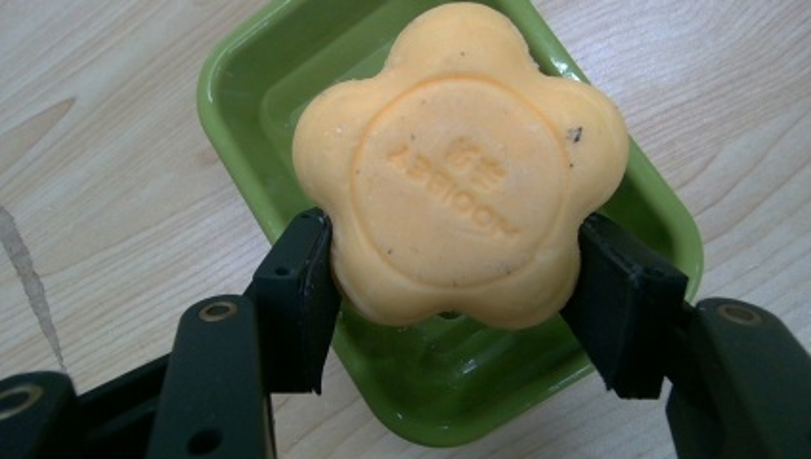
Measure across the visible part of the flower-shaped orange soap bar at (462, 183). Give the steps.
Real span ≈ 5.4 cm
Edge pixels: (339, 281), (586, 86)
Span in pixels = √((586 − 339)² + (281 − 86)²) = 315 px
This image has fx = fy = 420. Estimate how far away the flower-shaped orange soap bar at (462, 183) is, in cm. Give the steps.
Distance = focal length × real span ÷ span in pixels = 420 × 5.4 ÷ 315 = 7.2 cm
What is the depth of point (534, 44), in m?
0.105
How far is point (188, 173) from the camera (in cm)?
15.9
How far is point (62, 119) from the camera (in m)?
0.170
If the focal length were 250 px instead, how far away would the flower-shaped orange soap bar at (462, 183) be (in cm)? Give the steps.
Distance = focal length × real span ÷ span in pixels = 250 × 5.4 ÷ 315 = 4.3 cm
